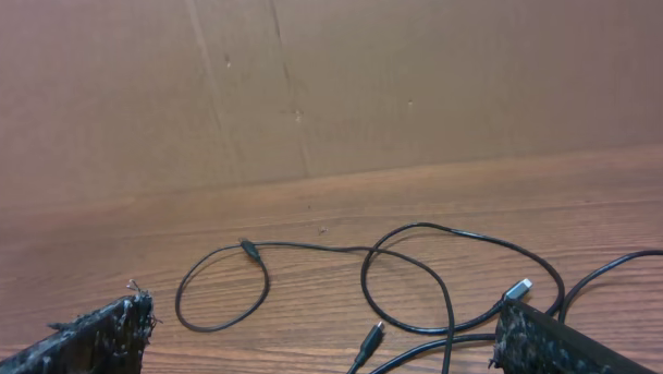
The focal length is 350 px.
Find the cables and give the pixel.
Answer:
(262, 277)

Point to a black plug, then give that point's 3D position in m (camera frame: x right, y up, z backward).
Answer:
[370, 340], at (0.033, -0.130, -0.298)

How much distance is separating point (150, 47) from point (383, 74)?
1.330ft

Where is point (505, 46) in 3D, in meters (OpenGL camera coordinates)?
(0.258, 0.208, -0.521)

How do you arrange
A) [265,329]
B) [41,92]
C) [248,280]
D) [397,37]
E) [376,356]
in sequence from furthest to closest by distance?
[41,92] → [397,37] → [248,280] → [265,329] → [376,356]

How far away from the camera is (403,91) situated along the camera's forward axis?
571 millimetres

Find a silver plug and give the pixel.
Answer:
(517, 288)

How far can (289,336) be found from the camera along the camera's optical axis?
1.079 feet

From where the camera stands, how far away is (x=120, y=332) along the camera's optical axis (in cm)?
8.0

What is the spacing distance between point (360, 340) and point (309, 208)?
0.265m

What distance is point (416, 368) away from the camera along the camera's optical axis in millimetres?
278

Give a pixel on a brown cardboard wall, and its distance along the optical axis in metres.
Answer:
(307, 80), 0.588 metres

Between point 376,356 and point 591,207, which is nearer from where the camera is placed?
point 376,356

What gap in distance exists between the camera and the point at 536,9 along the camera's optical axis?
497 millimetres

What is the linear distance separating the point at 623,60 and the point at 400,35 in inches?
12.53

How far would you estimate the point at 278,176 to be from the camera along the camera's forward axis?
66.9 cm

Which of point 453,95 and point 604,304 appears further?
point 453,95

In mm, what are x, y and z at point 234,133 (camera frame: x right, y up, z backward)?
(-178, 98, -647)

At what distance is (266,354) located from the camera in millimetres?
314

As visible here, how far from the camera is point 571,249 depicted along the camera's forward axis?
0.366 m

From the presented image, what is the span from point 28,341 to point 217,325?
0.735 feet
